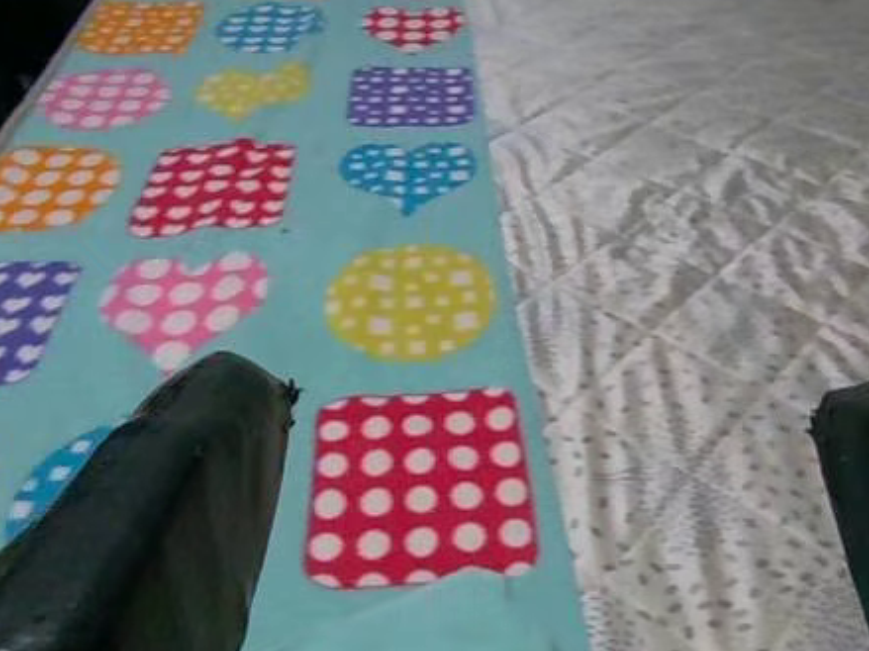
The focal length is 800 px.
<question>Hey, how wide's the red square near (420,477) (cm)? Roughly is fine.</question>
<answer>13 centimetres</answer>
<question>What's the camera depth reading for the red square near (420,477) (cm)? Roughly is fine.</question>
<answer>50 centimetres</answer>
